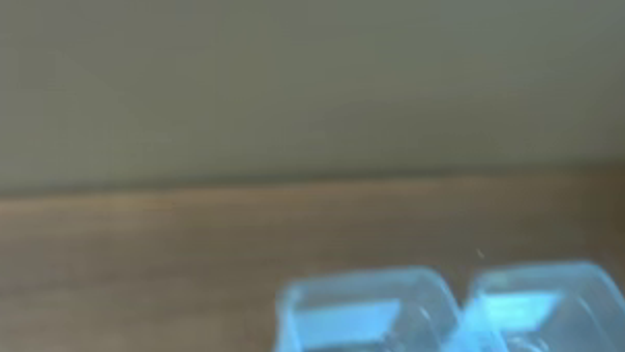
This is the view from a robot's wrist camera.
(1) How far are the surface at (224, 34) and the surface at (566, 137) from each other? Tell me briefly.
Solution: They're about 42.0cm apart.
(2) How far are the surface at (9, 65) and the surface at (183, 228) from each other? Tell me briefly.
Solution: They're about 19.4cm apart.
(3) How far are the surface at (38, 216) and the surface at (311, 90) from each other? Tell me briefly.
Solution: They're about 25.6cm apart.
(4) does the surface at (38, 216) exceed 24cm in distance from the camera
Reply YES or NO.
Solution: YES.
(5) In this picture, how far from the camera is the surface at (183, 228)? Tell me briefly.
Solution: I'd estimate 59.3cm.
